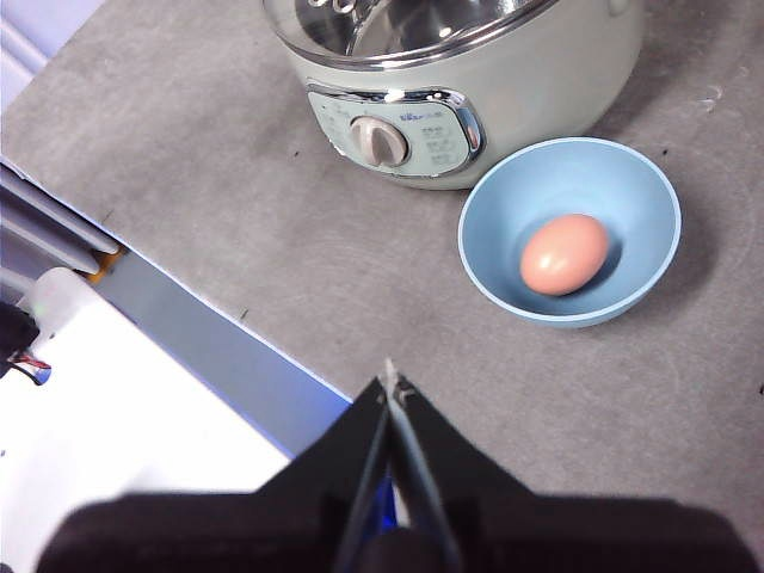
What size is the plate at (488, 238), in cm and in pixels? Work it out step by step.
True size ≈ 12.1 cm
Opposite edges: (458, 232), (681, 232)
Size in pixels = 681 - 458 = 223 px
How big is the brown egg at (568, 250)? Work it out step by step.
True size ≈ 5.7 cm
Opposite edges: (531, 288), (598, 220)
Size in pixels = sqrt((598 - 531)^2 + (288 - 220)^2) = 95 px
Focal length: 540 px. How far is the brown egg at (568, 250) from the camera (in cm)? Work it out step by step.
Depth = focal length * true size / size in pixels = 540 * 5.7 / 95 = 32.4 cm
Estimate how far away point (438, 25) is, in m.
0.458
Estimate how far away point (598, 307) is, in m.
0.324
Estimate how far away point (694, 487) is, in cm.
28.1
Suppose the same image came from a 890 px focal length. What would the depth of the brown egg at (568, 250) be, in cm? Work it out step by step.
Depth = focal length * true size / size in pixels = 890 * 5.7 / 95 = 53.4 cm
